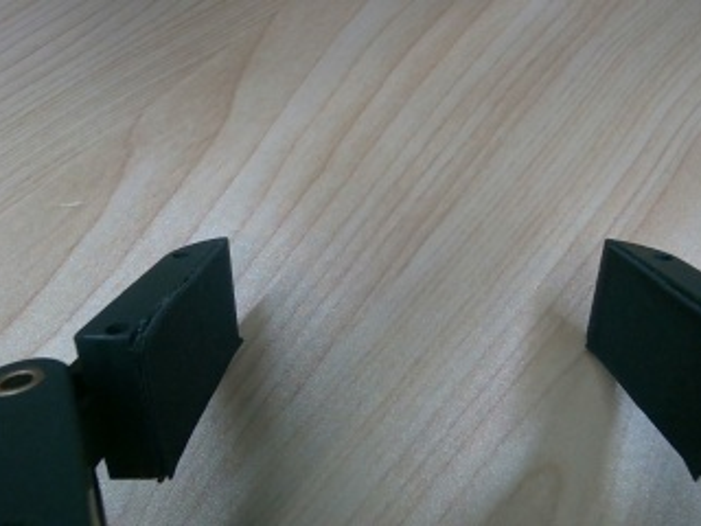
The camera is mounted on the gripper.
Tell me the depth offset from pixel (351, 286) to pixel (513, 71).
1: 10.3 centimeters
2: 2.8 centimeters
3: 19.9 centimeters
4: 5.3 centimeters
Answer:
2
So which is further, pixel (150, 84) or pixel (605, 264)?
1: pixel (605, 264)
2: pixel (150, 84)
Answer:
2
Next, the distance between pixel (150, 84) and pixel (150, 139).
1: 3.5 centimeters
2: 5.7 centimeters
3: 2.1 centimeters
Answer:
3
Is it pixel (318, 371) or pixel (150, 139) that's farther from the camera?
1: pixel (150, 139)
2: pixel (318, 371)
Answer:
1
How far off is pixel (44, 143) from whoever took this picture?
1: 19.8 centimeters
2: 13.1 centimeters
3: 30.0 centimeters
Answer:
2
